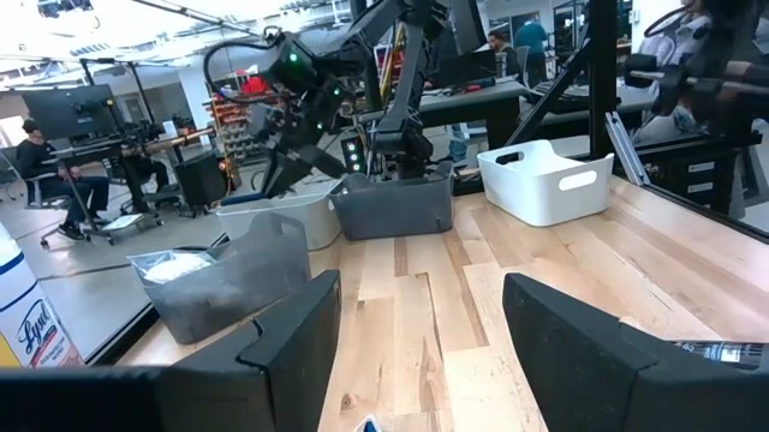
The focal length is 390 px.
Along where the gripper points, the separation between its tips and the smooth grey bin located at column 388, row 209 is 39.1 cm.
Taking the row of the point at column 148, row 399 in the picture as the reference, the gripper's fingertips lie above it.
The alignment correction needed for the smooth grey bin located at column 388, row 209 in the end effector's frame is 1.1 cm left and 10.7 cm down.
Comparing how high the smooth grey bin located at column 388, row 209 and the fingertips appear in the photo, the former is higher.
